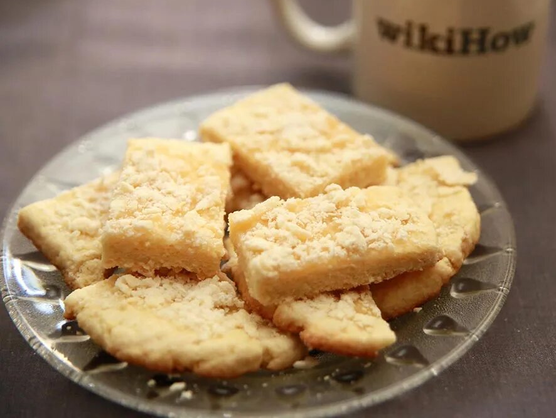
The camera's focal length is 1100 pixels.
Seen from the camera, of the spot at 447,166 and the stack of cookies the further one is the spot at 447,166.
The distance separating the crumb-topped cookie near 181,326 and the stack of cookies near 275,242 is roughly 41 mm.
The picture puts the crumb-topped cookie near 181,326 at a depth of 348 mm.
